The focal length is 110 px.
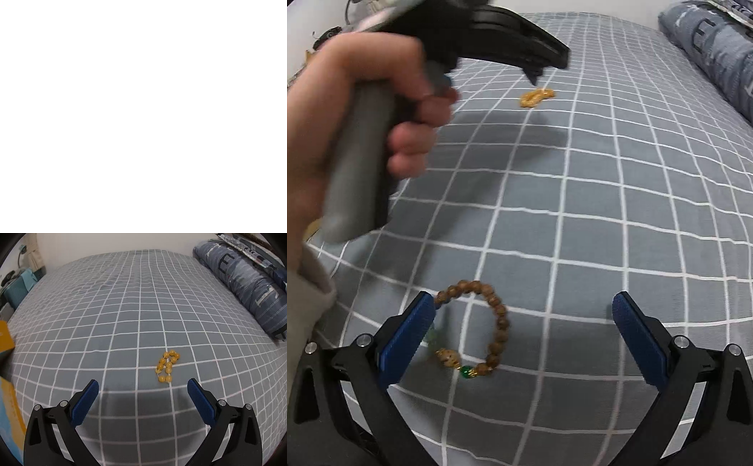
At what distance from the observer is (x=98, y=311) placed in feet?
0.833

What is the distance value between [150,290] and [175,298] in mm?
89

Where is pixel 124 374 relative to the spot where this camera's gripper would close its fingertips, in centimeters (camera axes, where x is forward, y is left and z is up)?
(2.9, 2.7, -0.1)

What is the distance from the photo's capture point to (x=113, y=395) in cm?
14.1

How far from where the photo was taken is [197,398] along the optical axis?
83 millimetres

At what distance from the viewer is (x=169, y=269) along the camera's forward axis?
1.509ft

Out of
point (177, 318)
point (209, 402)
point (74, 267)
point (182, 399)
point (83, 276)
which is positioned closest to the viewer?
point (209, 402)

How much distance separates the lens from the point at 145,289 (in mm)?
328

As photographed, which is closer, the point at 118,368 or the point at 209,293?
the point at 118,368

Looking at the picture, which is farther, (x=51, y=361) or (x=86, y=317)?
(x=86, y=317)

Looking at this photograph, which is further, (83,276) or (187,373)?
(83,276)

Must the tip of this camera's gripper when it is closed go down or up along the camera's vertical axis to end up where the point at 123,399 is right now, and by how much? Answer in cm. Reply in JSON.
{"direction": "down", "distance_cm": 3.1}

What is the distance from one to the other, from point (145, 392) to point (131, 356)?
6.3 cm

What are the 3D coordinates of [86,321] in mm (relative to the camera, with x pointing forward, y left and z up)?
(229, 132, 67)

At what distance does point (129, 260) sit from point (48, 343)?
2.124ft

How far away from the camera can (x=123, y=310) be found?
25.2 centimetres

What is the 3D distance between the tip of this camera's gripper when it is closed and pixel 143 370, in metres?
0.034

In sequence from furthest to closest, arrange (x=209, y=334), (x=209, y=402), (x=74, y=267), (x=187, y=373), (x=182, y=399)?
(x=74, y=267), (x=209, y=334), (x=187, y=373), (x=182, y=399), (x=209, y=402)

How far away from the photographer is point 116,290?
1.046 feet

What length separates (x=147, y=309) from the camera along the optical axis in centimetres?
25.6

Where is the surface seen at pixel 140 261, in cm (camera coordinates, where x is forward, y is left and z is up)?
(50.5, 1.2, 54.1)

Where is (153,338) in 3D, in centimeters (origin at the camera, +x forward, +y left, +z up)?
(20.0, -1.9, 2.2)

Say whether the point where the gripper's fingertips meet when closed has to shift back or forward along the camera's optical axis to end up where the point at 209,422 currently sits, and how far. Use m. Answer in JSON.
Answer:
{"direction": "back", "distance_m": 0.074}

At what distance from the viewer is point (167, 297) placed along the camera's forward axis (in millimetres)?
299

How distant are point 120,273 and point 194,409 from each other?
1.849 ft

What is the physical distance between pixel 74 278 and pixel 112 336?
0.564 m

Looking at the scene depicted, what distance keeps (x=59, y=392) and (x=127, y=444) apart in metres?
0.132
